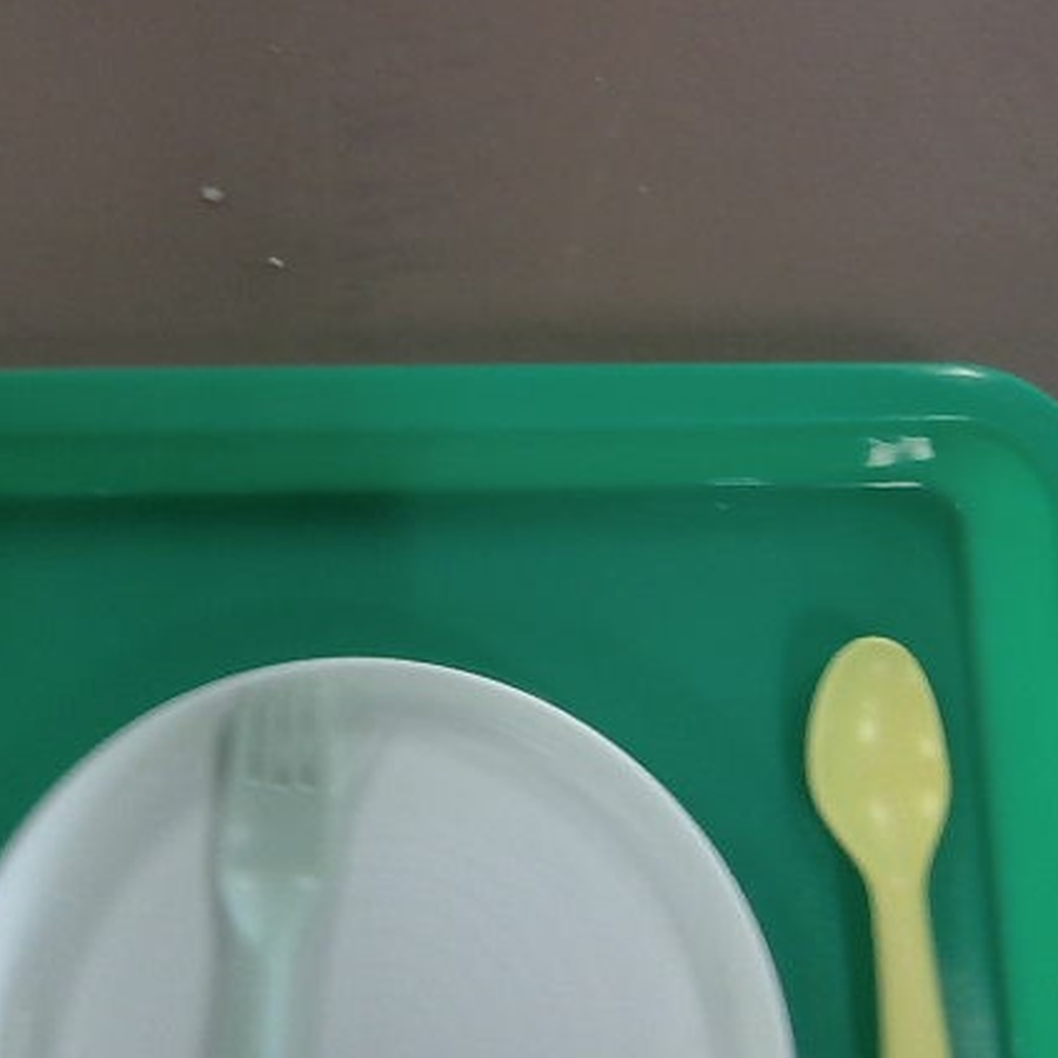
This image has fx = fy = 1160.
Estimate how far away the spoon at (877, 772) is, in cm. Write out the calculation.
True size ~ 8.2 cm
Endpoints: (877, 639), (877, 984)
Size in the image = 984 - 639 = 345 px
Distance from the camera = focal length * true size / size in the image = 1160 * 8.2 / 345 = 27.6 cm
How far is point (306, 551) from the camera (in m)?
0.286
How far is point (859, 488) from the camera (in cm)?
29.5
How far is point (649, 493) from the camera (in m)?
0.293
